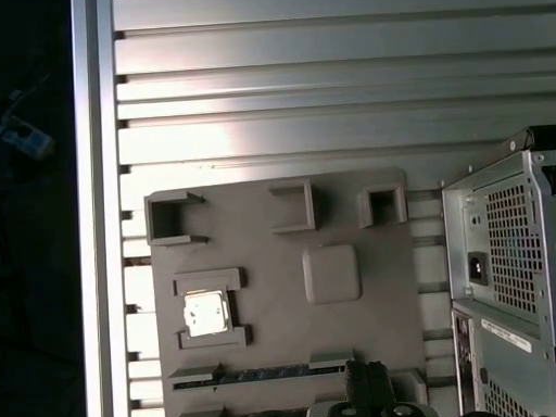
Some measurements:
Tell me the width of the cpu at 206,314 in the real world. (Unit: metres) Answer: 0.04 metres
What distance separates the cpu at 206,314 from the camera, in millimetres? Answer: 343 millimetres
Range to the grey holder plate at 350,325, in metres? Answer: 0.36 metres
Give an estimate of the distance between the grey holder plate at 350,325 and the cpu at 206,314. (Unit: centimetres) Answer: 12 centimetres
